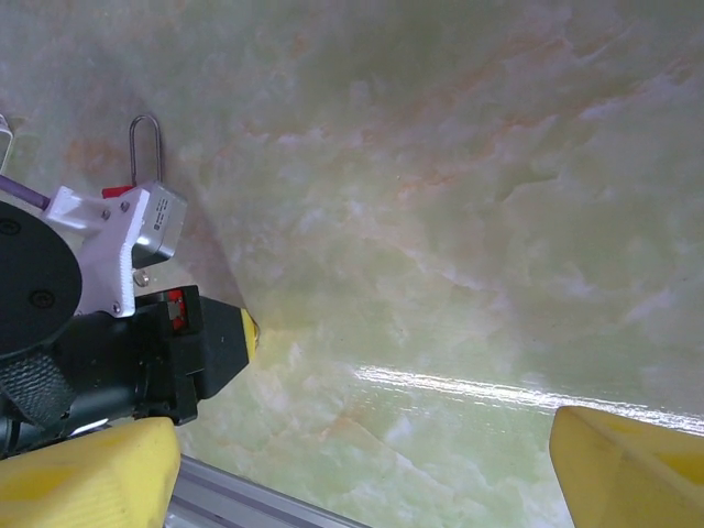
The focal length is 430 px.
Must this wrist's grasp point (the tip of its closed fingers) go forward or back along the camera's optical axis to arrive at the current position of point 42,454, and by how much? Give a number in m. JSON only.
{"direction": "back", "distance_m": 0.018}

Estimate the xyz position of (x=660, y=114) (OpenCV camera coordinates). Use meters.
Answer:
(0.127, -0.062, 0.176)

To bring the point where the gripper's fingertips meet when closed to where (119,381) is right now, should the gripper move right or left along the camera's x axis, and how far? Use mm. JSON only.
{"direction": "left", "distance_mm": 113}

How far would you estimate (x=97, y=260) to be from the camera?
0.22m

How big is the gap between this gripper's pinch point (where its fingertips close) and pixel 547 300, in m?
0.15

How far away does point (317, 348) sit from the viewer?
28.7 centimetres

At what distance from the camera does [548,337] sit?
0.688ft

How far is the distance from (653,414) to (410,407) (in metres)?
0.12

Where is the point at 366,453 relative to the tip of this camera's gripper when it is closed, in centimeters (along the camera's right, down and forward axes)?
(0.6, 8.6, 18.3)

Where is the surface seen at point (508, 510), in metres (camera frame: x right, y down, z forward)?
(0.084, 0.134, 0.231)

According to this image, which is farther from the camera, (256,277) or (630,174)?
(256,277)

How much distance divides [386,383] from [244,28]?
0.826 ft

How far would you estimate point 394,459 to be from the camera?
0.871ft

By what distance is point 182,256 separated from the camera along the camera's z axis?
350 mm

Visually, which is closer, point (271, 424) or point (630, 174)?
point (630, 174)

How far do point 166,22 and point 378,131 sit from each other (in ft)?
0.69

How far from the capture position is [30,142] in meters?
0.47

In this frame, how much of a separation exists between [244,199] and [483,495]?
0.24m

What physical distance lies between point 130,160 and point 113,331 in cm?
22.1

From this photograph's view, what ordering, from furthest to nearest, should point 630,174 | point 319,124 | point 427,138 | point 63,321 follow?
point 319,124, point 427,138, point 630,174, point 63,321

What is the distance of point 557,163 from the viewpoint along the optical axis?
19.9cm

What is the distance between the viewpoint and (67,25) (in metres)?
0.40

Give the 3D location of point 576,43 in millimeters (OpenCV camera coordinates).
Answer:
(99, -98, 189)

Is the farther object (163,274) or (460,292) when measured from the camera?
(163,274)

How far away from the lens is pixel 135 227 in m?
0.22

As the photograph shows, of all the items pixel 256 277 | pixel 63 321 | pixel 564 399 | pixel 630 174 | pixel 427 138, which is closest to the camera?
pixel 63 321
